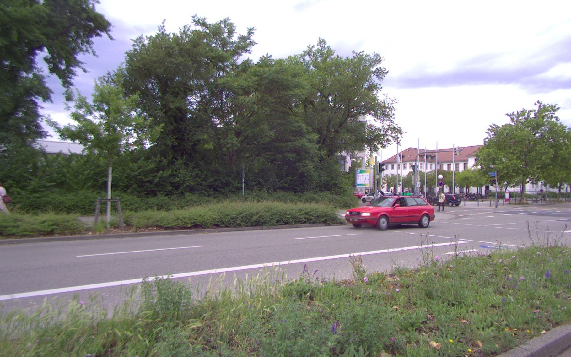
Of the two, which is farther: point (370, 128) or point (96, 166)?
point (370, 128)

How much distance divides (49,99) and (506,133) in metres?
57.3

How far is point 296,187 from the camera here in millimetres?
23150

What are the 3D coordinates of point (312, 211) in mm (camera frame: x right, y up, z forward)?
(1264, -1491, 14570)

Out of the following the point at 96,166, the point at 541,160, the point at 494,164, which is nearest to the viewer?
the point at 96,166

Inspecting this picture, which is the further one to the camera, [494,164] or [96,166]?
[494,164]

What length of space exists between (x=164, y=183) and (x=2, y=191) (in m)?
7.09

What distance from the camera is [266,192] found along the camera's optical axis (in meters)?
21.3

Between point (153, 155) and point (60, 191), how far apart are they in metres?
5.24

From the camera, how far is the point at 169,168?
18.2m

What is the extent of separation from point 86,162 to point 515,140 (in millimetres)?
44350

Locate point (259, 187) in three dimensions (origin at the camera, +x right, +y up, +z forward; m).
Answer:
(-1.87, -0.64, 21.82)

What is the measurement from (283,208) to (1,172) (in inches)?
530

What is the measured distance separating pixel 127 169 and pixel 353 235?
502 inches

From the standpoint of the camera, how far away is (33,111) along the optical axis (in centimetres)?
3211

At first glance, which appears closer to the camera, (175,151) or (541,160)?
(175,151)

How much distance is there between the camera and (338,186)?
2546 cm

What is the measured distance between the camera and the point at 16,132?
30.8 meters

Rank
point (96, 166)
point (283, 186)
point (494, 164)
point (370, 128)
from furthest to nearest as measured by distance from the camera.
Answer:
point (494, 164)
point (370, 128)
point (283, 186)
point (96, 166)

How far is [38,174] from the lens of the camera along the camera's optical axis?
50.0ft

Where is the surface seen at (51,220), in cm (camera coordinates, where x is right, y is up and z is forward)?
(-741, -127, 986)

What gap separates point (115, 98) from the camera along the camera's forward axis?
11.1m

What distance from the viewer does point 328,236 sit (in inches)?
394
